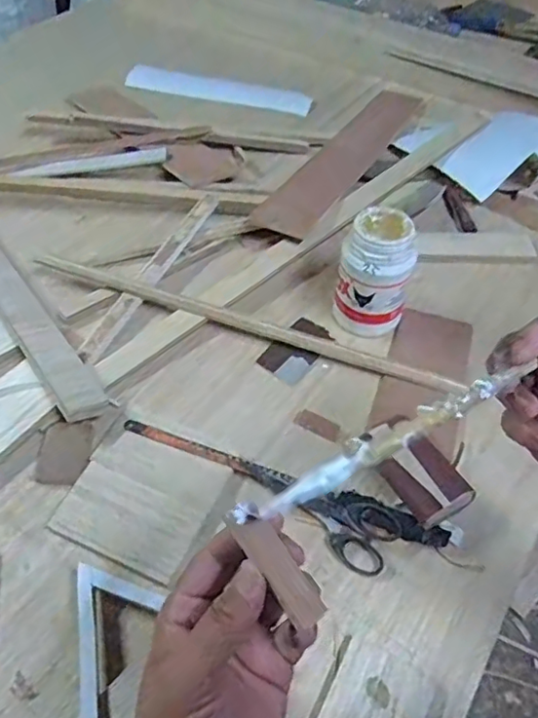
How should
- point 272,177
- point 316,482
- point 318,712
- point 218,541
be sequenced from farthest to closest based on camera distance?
1. point 272,177
2. point 318,712
3. point 218,541
4. point 316,482

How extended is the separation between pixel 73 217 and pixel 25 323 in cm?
23.3

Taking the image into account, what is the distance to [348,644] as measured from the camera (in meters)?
0.446

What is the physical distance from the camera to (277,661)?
28.7 centimetres

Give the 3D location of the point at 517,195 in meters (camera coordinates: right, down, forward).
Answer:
(0.349, -0.230, 0.796)

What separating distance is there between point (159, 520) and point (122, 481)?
54 mm

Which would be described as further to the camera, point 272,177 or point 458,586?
point 272,177

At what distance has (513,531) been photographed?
20.97 inches

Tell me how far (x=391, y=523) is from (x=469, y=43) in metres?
0.905

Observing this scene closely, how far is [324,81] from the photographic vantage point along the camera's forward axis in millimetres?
1026

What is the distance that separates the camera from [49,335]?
59.2 cm

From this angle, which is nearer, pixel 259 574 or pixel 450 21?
pixel 259 574

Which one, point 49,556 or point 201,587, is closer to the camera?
point 201,587

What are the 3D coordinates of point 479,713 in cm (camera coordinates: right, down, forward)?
(40.8, 69.0, 110.3)

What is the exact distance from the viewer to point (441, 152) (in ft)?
2.658

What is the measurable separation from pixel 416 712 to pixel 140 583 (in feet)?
0.758

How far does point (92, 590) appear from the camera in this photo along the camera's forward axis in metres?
0.447

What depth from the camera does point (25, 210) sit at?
76.8 centimetres

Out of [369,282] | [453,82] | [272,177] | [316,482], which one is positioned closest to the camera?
[316,482]

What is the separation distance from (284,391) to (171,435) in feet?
0.418

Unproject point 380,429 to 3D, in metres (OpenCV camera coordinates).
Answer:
(0.108, 0.068, 0.548)

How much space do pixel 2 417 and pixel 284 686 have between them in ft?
1.301

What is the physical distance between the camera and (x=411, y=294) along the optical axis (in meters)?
0.681
